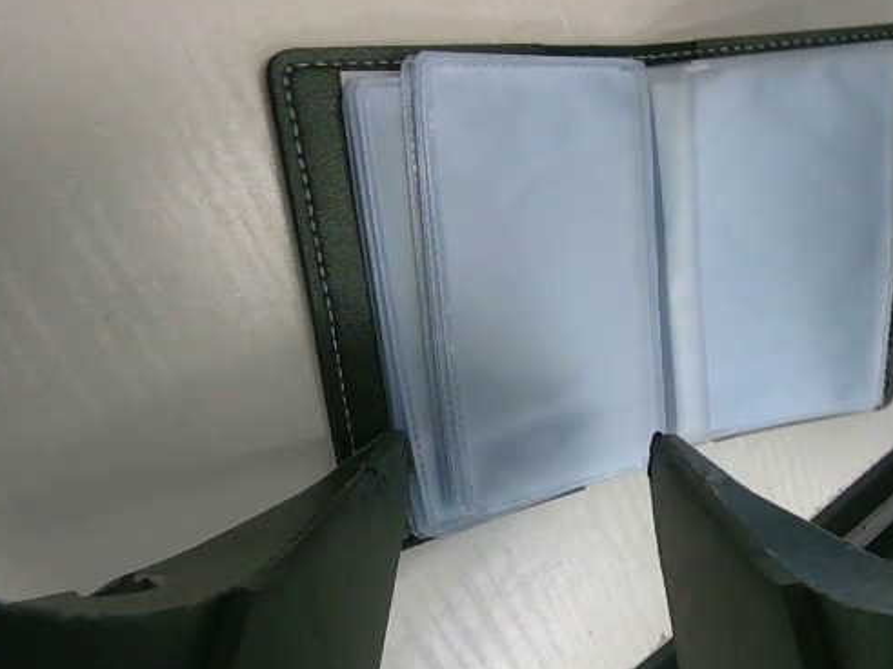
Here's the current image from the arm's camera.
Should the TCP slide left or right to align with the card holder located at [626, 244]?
right
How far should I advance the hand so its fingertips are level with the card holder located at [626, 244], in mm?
43 millimetres
